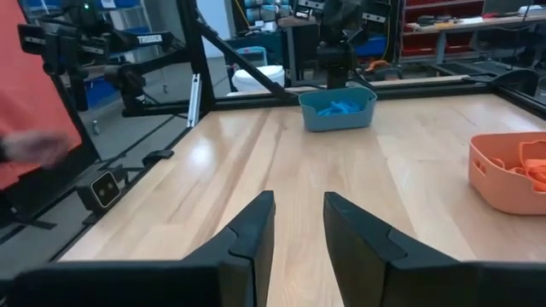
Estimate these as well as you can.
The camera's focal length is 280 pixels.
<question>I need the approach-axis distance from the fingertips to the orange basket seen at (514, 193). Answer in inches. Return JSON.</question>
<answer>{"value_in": 6.5}</answer>
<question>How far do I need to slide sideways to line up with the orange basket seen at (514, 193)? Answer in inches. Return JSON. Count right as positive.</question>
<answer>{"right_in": 9.7}</answer>
